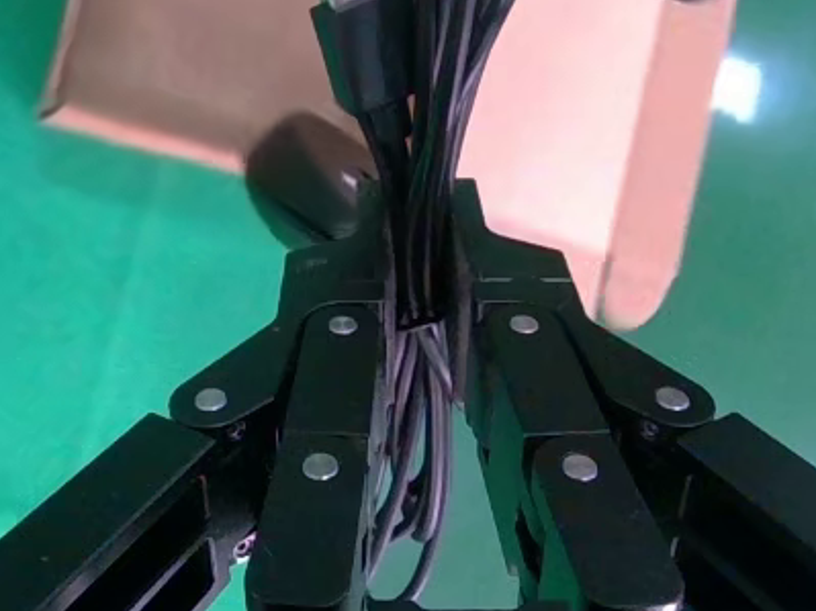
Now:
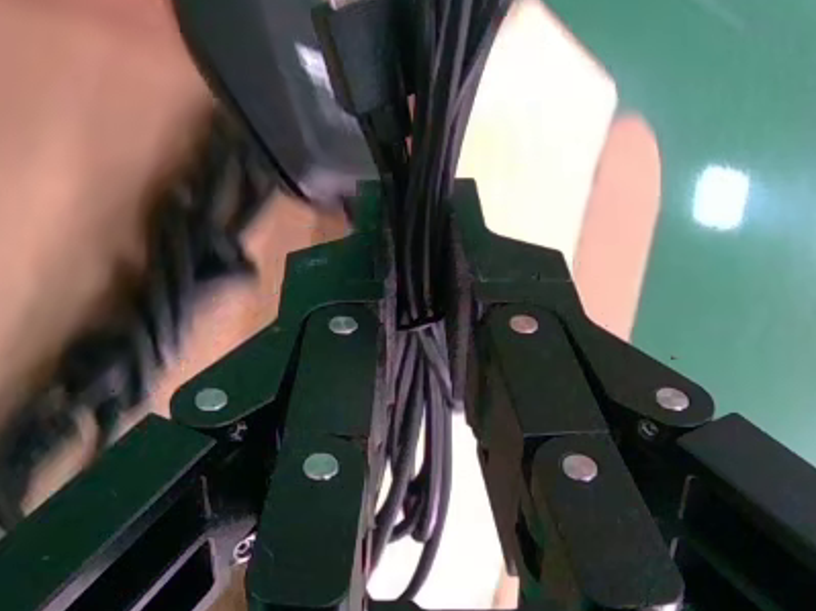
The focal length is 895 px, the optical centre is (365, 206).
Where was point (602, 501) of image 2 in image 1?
on the gripper
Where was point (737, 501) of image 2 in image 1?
on the gripper
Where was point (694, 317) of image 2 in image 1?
[811, 69]
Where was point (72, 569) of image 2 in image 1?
on the gripper
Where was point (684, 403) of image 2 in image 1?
on the gripper
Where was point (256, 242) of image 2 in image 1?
out of view
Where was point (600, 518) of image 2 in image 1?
on the gripper
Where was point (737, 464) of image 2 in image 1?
on the gripper
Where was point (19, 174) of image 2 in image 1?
out of view
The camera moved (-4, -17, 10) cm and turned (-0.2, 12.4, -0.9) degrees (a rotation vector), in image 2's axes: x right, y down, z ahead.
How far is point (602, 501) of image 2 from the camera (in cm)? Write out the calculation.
In image 1: it moves with the camera, so can't triangulate
Estimated depth ≈ 8.3 cm
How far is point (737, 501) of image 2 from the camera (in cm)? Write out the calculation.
In image 1: it moves with the camera, so can't triangulate
Estimated depth ≈ 8.8 cm
